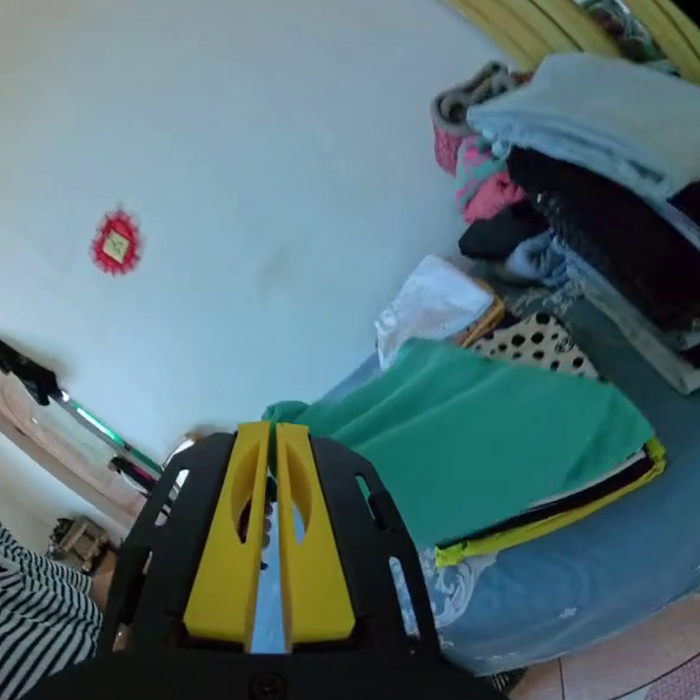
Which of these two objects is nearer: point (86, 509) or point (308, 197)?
point (308, 197)

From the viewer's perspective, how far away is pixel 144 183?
1.29m

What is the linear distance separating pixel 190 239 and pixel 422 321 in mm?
1078

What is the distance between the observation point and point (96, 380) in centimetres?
178.1

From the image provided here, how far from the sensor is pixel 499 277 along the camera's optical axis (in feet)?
3.86

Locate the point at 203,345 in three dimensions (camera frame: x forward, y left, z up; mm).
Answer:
(1640, 765, 45)

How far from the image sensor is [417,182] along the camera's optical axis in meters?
1.26

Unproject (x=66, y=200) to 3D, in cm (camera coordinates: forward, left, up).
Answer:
(130.0, 142.4, 92.9)

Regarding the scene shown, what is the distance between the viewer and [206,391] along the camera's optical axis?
5.793 feet

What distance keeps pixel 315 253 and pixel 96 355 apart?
1.52 meters

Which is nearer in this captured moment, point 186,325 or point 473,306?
point 473,306

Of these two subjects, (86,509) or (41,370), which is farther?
(86,509)

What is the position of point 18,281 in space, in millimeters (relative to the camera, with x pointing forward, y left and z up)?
(1467, 2094, 630)

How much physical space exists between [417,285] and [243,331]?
850 mm

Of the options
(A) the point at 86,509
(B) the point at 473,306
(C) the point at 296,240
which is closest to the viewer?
(B) the point at 473,306

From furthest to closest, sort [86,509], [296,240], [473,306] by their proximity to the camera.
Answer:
1. [86,509]
2. [296,240]
3. [473,306]

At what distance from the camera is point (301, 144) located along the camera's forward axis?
1226mm

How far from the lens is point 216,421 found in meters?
1.84

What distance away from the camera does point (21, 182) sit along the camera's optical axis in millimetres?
1214

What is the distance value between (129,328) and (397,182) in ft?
5.10

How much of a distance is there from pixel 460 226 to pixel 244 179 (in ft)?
2.91

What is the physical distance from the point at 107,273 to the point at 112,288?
8.4cm

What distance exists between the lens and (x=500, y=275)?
115.9cm
